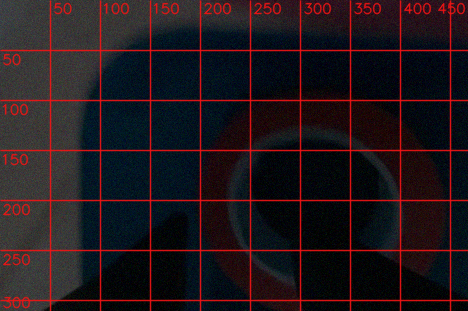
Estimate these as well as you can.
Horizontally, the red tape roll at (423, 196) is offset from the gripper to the right.
